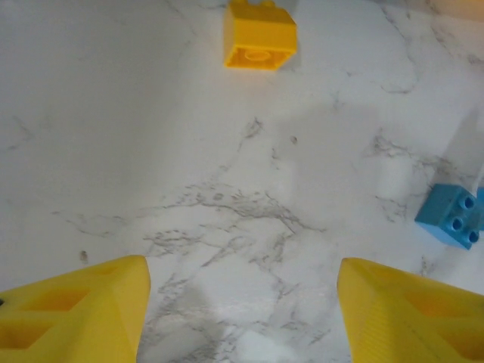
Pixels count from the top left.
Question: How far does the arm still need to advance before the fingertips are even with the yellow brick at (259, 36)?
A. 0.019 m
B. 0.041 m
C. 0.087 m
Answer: C

